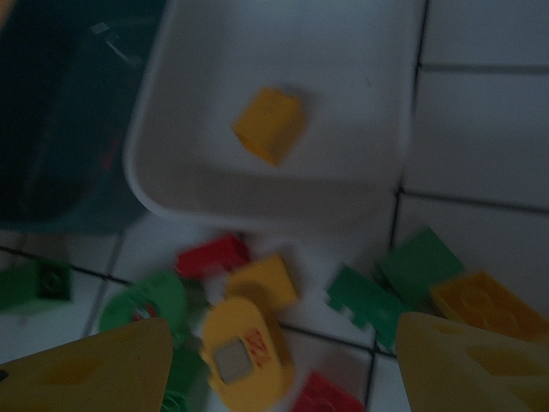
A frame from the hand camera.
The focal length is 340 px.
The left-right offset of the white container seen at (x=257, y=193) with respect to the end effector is 15 millimetres to the left.
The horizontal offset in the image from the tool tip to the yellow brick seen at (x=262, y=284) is 10 millimetres to the left.
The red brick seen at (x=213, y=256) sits 122 millimetres from the gripper's fingertips.
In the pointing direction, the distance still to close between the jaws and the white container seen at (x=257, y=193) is 158 millimetres.
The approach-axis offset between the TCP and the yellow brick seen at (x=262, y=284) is 98 millimetres.
